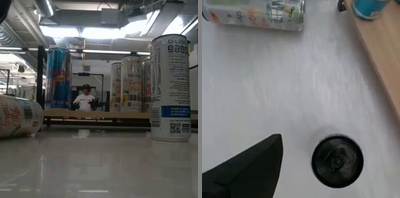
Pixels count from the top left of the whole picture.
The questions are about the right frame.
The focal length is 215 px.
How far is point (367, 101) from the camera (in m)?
0.388
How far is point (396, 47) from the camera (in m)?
0.348
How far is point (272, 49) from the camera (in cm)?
37.9
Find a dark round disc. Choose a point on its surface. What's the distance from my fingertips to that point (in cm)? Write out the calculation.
Where the fingertips would meet: pixel (346, 147), depth ≈ 10.9 cm
Dark round disc: pixel (337, 160), depth ≈ 22.3 cm
Forward = object depth − fingertip depth = 22.3 − 10.9 = 11.4 cm
Right of the fingertips ≈ 0.1 cm
Down from the fingertips ≈ 3.3 cm
Total distance = √(forward² + right² + down²) = √(11.4² + 0.1² + 3.3²) = 11.9 cm
